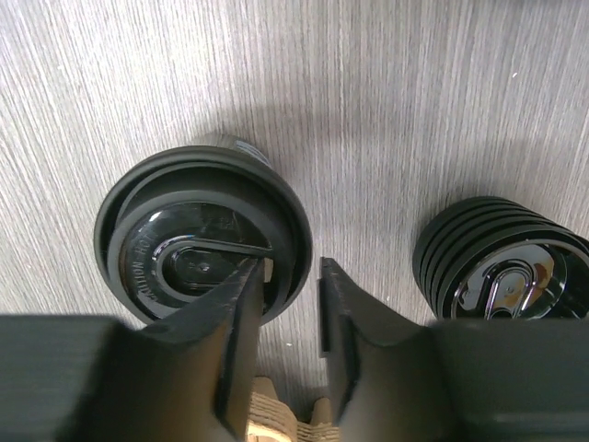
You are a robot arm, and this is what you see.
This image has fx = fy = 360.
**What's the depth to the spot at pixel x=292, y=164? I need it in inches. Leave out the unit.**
9.2

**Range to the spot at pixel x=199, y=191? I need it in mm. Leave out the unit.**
129

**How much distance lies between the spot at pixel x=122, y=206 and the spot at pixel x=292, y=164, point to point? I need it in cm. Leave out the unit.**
11.7

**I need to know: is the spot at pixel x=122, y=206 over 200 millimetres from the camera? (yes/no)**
no

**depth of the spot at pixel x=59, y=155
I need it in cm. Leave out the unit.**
22.3

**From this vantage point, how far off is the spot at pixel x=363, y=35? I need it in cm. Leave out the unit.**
20.1

